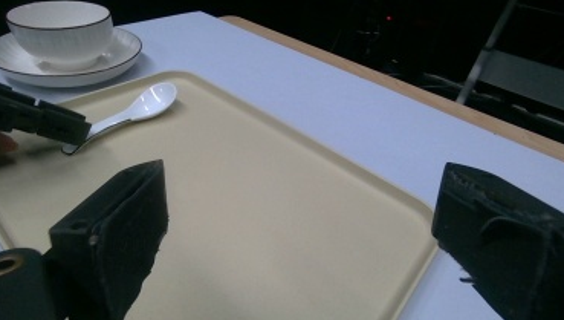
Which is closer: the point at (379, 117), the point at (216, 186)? The point at (216, 186) is the nearer one.
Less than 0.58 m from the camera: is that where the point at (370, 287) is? yes
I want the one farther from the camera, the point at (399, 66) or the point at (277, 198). The point at (399, 66).
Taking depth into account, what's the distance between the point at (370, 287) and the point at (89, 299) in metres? Somewhere around 0.212 m.
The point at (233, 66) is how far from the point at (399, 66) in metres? Best guess: 1.789 m.
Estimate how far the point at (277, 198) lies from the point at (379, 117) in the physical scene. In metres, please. Around 0.212 m.
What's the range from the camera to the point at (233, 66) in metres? Maybe 0.504 m.
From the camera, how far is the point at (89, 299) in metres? Roughly 0.061 m from the viewpoint.
